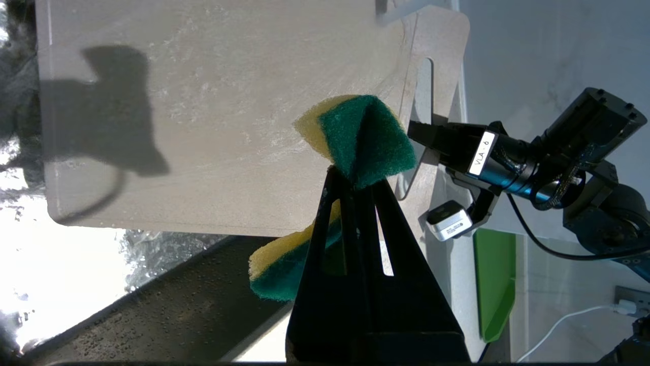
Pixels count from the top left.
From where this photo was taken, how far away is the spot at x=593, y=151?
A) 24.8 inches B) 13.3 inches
B) 13.3 inches

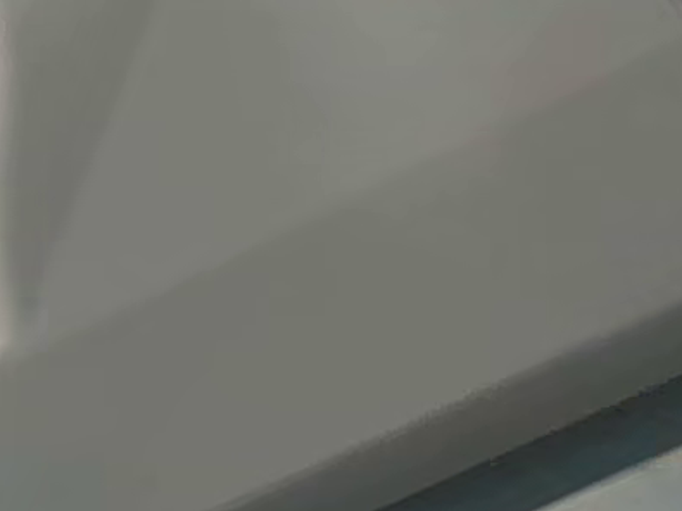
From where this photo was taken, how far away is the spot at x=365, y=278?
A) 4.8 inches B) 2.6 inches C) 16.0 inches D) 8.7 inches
D) 8.7 inches

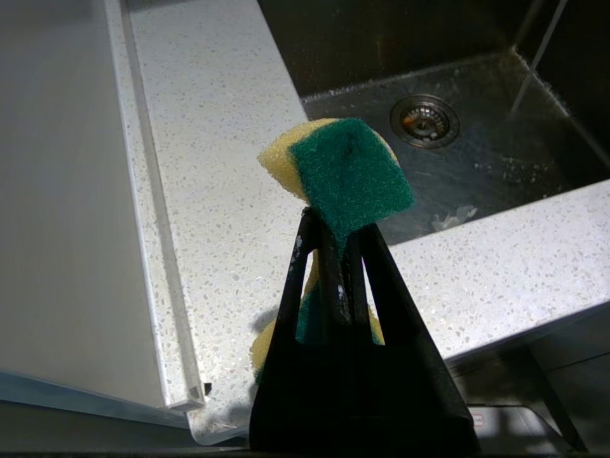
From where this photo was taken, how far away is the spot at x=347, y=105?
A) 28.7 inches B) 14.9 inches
A) 28.7 inches

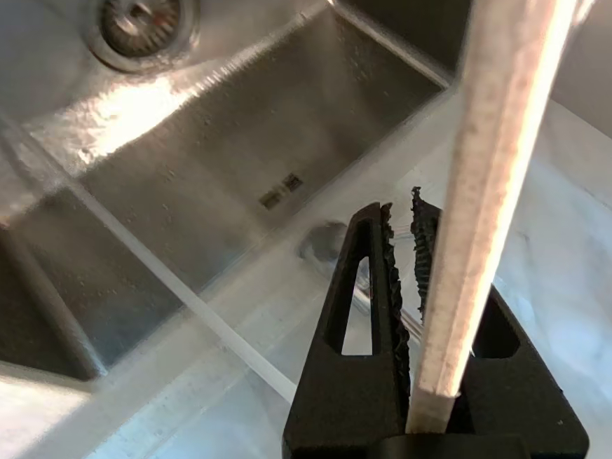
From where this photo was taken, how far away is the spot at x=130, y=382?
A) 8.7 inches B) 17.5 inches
B) 17.5 inches

